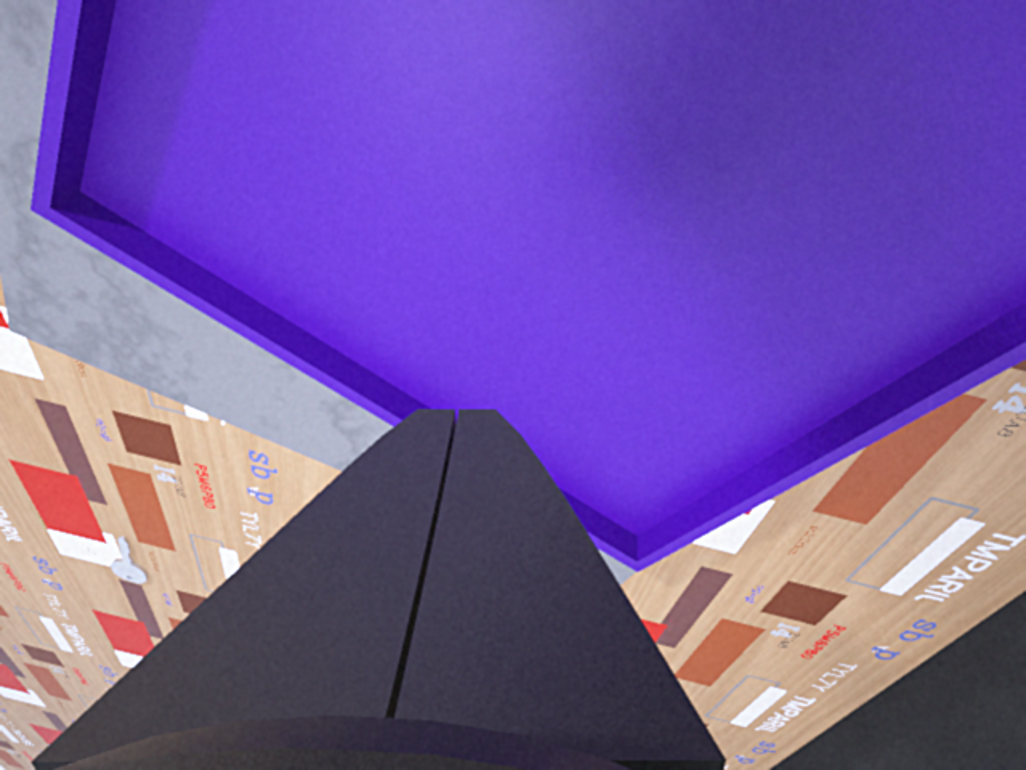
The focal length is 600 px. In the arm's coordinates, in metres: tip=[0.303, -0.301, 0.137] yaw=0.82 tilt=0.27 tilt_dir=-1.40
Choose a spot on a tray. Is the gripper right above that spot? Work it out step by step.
Tray: pixel (574, 217)
Spot straight below the gripper: (536, 203)
Gap right in the picture ≈ 0.014 m
Gap up in the picture ≈ -0.005 m
Picture right, in the arm's axes = (cos(yaw), sin(yaw)) = (cos(0.82), sin(0.82)) = (0.682, 0.731)
Picture up, in the arm's axes = (-sin(yaw), cos(yaw)) = (-0.731, 0.682)
Move = gap right · picture right + gap up · picture up = 0.014 · (0.682, 0.731) + (-0.005) · (-0.731, 0.682) = (0.013, 0.007) m
Goal = tip + move = (0.303, -0.301) + (0.013, 0.007) = (0.316, -0.294) m
Distance to move = √(0.013² + 0.007²) = 0.015 m
Lined up (within 0.02 m)? 0.015 < 0.02, so yes
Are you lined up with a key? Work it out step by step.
Key: pixel (129, 565)
Spot straight below the gripper: (536, 203)
Gap right in the picture ≈ -0.282 m
Gap up in the picture ≈ -0.288 m
Picture right, in the arm's axes = (cos(yaw), sin(yaw)) = (cos(0.82), sin(0.82)) = (0.682, 0.731)
Picture up, in the arm's axes = (-sin(yaw), cos(yaw)) = (-0.731, 0.682)
Move = gap right · picture right + gap up · picture up = -0.282 · (0.682, 0.731) + (-0.288) · (-0.731, 0.682) = (0.018, -0.403) m
Goal = tip + move = (0.303, -0.301) + (0.018, -0.403) = (0.321, -0.704) m
Distance to move = √(0.018² + (-0.403)²) = 0.403 m
Lined up (within 0.02 m)? 0.403 ≥ 0.02, so no
